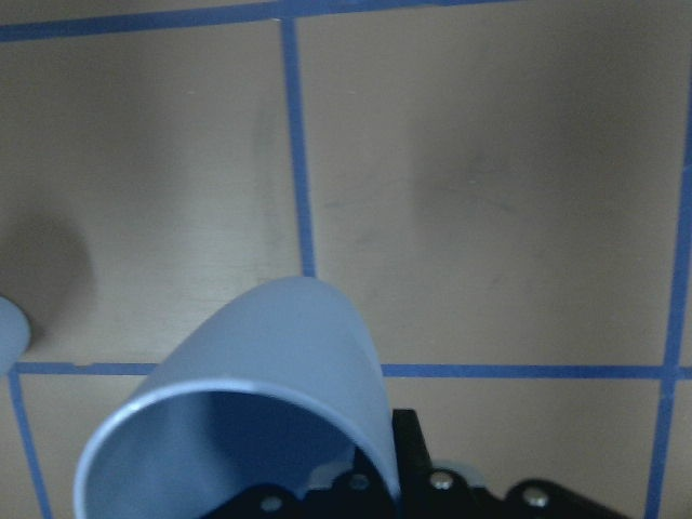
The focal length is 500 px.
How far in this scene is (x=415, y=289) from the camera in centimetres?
34.4

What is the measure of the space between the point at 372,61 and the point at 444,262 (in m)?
0.137

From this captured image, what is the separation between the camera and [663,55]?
292mm

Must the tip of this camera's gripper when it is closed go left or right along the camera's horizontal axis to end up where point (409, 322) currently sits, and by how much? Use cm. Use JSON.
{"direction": "right", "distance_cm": 2.9}

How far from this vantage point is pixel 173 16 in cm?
31.4

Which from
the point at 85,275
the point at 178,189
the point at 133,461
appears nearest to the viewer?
the point at 133,461

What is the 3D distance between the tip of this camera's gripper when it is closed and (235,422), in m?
0.055

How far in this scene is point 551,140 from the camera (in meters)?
0.311

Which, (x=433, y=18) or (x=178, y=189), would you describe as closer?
(x=433, y=18)

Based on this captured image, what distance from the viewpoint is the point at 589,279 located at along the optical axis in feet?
1.083

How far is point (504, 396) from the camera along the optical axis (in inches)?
14.07

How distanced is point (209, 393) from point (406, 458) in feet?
0.255

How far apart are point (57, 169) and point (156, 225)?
3.08 inches

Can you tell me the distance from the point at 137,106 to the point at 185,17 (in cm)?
6.5

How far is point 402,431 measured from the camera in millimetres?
140

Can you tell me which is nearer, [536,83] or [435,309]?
[536,83]

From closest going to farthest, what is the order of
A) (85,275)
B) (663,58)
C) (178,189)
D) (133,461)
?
(133,461), (663,58), (178,189), (85,275)

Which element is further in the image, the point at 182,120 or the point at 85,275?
the point at 85,275

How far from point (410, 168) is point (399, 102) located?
0.137ft

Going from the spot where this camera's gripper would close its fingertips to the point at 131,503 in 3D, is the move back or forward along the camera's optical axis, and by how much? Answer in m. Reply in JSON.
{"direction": "back", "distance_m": 0.027}

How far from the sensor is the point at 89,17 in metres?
0.319

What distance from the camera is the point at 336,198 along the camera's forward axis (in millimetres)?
333

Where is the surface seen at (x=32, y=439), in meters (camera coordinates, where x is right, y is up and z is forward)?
(-0.263, -0.151, 0.408)

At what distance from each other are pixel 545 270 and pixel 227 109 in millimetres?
234

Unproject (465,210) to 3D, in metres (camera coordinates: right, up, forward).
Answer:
(0.074, 0.030, 0.327)

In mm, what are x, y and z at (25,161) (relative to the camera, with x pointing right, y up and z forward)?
(-229, 66, 348)

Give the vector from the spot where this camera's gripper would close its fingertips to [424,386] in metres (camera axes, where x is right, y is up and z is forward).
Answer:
(0.041, -0.034, 0.202)
